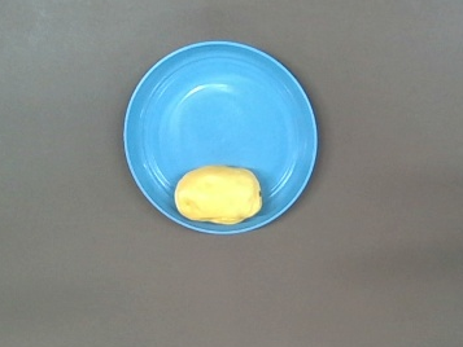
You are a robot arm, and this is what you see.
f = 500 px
the potato breadth: 58 millimetres.
the blue plate width, estimated: 198 millimetres.
the potato span: 87 millimetres.
the potato depth value: 504 millimetres.
the blue plate distance to camera: 526 millimetres.
